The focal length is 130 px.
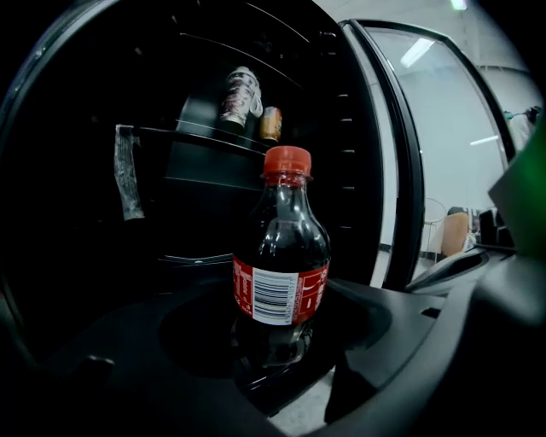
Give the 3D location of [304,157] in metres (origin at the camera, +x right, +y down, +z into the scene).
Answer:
(0.016, -0.032, 0.063)

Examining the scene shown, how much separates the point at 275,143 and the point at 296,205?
0.353 metres

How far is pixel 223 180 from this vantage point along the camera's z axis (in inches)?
12.17

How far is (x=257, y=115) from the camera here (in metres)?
0.295

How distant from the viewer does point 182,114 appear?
223 millimetres

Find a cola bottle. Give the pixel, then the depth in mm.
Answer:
(281, 255), 51 mm

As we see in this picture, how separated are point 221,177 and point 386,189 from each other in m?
0.347

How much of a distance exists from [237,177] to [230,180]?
2.1 centimetres

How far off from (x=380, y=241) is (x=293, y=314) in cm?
19.7

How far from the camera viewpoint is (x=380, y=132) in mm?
156

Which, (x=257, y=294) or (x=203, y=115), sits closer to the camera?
(x=257, y=294)

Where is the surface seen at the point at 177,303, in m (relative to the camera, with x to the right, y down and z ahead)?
(-0.042, 0.037, 0.042)

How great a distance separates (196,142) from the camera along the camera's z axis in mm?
254

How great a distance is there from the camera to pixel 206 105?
9.71 inches

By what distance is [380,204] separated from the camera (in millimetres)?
164

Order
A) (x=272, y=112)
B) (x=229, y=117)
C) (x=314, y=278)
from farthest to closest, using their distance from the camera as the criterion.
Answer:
(x=272, y=112) → (x=229, y=117) → (x=314, y=278)

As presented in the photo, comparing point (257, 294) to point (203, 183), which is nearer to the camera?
point (257, 294)

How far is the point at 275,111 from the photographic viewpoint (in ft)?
1.028
